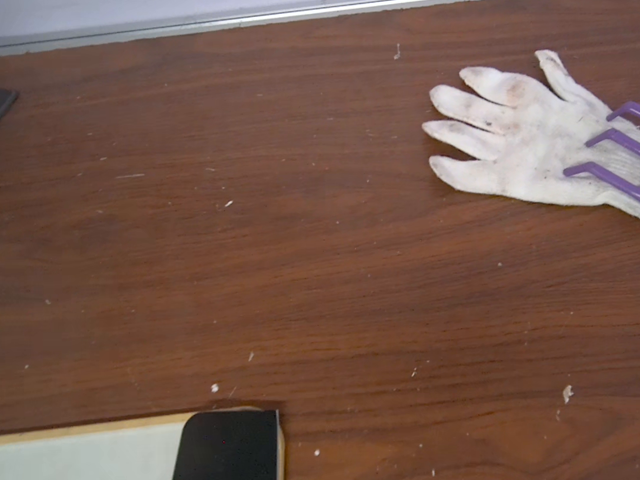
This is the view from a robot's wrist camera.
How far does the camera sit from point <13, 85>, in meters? 0.488 meters
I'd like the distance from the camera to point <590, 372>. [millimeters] 220 millimeters
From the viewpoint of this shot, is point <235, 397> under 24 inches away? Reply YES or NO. YES
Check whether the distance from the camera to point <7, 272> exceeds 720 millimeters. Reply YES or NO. NO
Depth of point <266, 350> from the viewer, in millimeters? 283 millimeters
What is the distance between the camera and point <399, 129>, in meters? 0.353 meters
